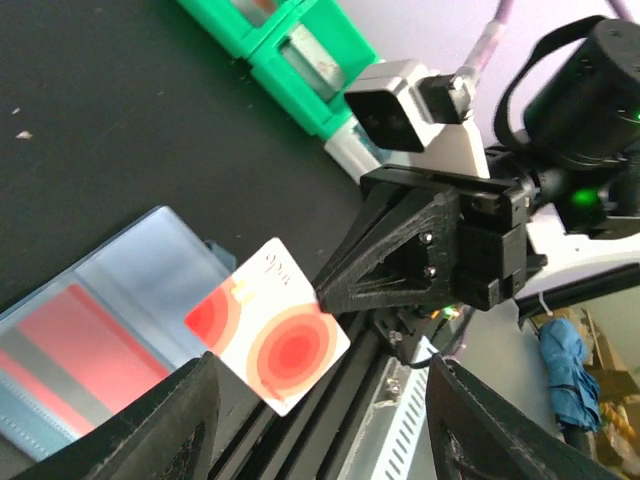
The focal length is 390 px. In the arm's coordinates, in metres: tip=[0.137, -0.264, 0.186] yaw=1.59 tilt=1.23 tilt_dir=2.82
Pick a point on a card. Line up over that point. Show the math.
Card: at (263, 322)
Where the gripper would land: (88, 456)
Error right in the picture ≈ 0.024 m
Error up in the picture ≈ 0.045 m
Picture right, in the arm's axes = (cos(yaw), sin(yaw)) = (cos(1.59), sin(1.59)) = (-0.019, 1.000)
Picture up, in the arm's axes = (-sin(yaw), cos(yaw)) = (-1.000, -0.019)
Move = error right × picture right + error up × picture up = 0.024 × (-0.019, 1.000) + 0.045 × (-1.000, -0.019) = (-0.045, 0.023) m
Target = tip + move = (0.137, -0.264) + (-0.045, 0.023) = (0.092, -0.241) m
Distance to move = √((-0.045)² + 0.023²) = 0.051 m
Lined up already (within 0.02 m)? 0.051 ≥ 0.02, so no
